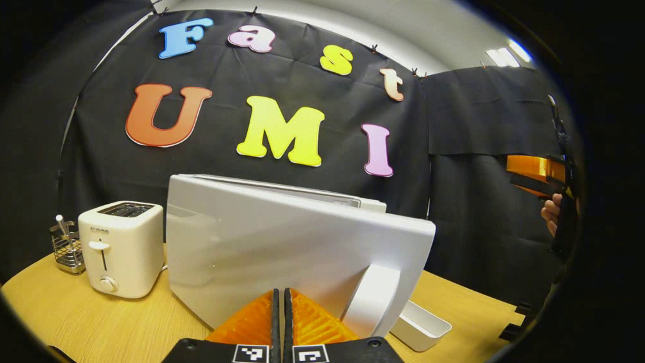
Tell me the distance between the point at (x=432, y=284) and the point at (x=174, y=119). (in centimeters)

~108.1 centimeters.

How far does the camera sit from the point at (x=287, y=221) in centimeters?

~14.9 centimeters.

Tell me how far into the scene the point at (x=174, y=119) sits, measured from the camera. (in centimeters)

~55.6 centimeters.

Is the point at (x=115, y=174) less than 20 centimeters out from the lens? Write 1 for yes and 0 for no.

0

